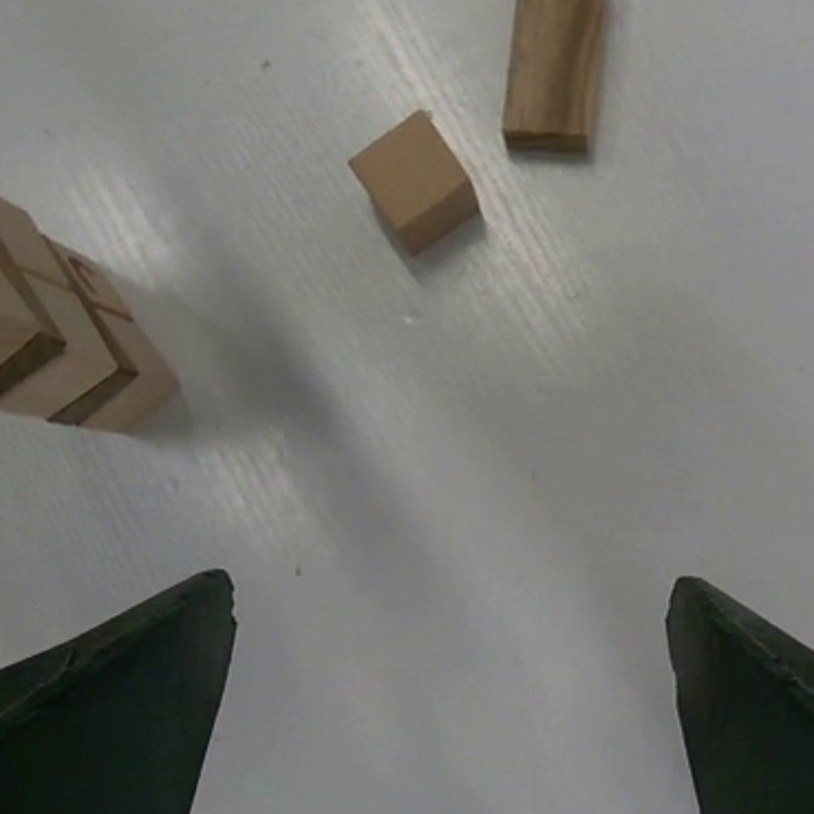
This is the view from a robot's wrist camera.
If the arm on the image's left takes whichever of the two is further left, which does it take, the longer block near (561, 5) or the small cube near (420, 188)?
The small cube
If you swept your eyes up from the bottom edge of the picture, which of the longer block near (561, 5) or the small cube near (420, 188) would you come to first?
The small cube
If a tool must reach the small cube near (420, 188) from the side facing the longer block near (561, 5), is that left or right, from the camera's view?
Right
